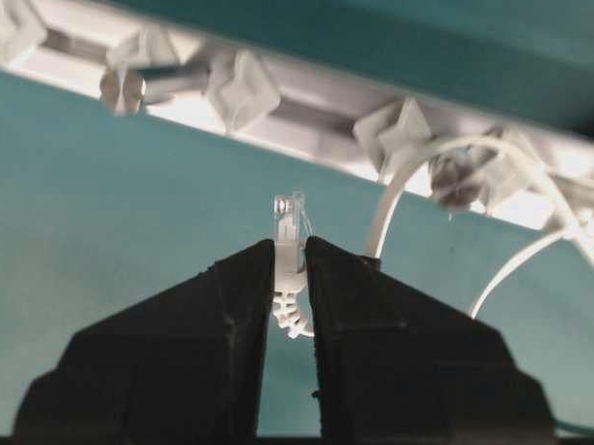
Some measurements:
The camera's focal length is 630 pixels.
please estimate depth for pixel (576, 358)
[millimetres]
236 mm.
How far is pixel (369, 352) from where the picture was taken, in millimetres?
82 mm.
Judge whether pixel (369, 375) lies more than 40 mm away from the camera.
Yes.
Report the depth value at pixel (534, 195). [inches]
8 in.
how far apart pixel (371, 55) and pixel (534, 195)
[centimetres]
7 cm.
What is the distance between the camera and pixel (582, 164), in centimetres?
19 cm.
